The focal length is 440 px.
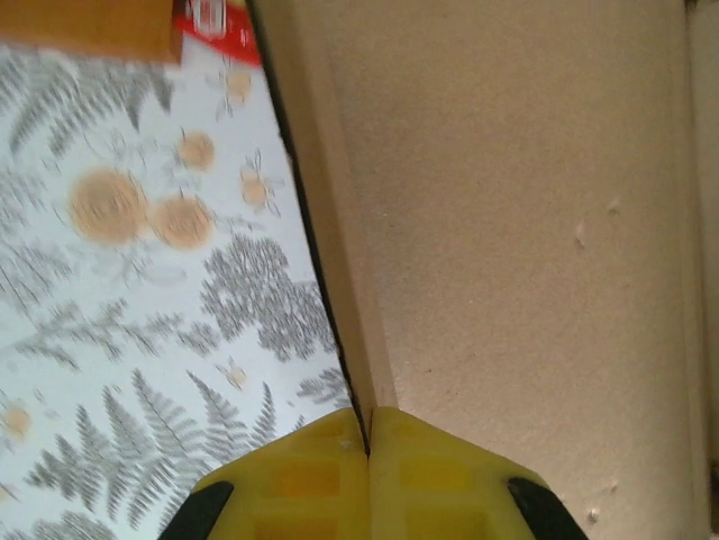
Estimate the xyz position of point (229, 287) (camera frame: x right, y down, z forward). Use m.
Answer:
(-0.074, 0.009, 0.243)

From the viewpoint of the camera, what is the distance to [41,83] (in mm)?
230

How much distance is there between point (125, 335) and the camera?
242 mm

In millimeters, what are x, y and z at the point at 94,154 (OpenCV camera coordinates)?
(-145, -63, 234)

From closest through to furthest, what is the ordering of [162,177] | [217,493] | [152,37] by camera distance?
[217,493] < [152,37] < [162,177]

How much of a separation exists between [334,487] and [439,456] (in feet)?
0.059

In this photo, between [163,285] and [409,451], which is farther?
[163,285]

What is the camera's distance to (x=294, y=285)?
0.804 feet

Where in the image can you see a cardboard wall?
(517,225)

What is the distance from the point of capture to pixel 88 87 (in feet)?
0.760

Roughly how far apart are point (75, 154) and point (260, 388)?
0.162 m

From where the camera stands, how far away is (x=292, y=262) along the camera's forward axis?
0.801 feet

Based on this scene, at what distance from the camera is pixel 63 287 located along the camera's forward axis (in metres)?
0.239

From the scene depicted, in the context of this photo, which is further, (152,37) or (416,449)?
(152,37)

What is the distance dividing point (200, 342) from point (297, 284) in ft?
0.208

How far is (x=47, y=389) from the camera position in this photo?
242 millimetres

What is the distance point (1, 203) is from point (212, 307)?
0.126 metres

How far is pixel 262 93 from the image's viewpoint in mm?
237
